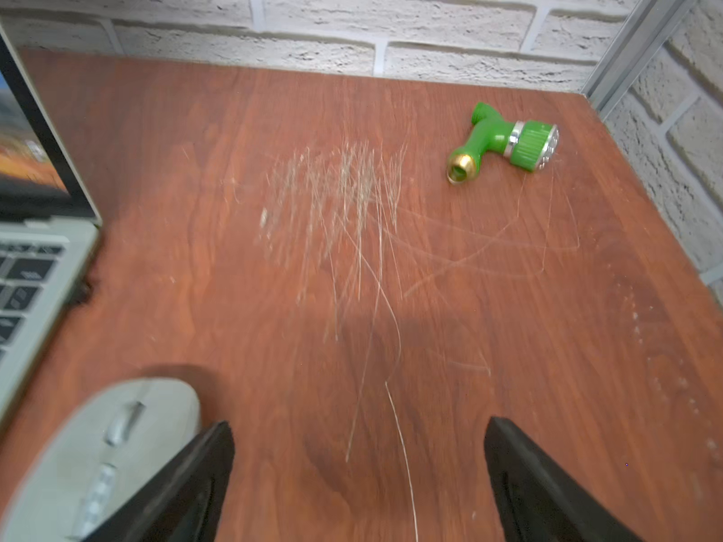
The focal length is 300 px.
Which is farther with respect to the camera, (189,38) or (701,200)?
(189,38)

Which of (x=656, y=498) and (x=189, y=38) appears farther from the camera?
(x=189, y=38)

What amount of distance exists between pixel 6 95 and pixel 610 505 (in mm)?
374

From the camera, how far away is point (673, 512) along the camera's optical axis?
0.167 meters

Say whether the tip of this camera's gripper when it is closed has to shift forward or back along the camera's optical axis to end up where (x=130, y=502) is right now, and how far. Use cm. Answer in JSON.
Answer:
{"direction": "back", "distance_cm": 3.1}

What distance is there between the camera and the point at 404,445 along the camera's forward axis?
0.167m

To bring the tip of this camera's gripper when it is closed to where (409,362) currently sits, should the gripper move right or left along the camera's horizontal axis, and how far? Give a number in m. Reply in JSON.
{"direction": "right", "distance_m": 0.029}

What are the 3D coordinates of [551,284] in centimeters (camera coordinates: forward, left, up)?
(22.7, -14.1, -0.9)

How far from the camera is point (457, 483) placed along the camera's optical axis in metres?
0.162

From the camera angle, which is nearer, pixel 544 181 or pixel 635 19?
pixel 544 181

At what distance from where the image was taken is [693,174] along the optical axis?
0.251 metres

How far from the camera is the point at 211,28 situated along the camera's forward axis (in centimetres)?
32.0

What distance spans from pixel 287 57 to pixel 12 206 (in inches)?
11.36

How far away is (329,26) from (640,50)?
1.043ft

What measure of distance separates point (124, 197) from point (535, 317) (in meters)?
0.309

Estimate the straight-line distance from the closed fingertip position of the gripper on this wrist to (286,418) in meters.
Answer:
0.086

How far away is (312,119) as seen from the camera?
291mm

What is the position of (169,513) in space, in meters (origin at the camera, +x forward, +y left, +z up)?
(0.067, 0.042, -0.049)

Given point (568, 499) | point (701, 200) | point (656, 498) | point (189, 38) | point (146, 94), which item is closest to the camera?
point (568, 499)

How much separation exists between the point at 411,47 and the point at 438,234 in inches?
9.77

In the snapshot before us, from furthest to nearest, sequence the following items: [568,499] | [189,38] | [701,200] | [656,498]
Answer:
[189,38], [701,200], [656,498], [568,499]

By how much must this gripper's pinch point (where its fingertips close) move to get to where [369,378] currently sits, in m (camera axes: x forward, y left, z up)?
(0.085, -0.005, -0.010)

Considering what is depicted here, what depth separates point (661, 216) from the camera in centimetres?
27.2

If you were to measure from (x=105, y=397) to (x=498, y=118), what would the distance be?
1.136 ft

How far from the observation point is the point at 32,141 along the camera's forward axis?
16.9 cm

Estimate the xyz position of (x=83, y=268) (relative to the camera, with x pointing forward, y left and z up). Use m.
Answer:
(0.193, 0.178, 0.002)

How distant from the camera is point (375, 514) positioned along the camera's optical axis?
0.152 m
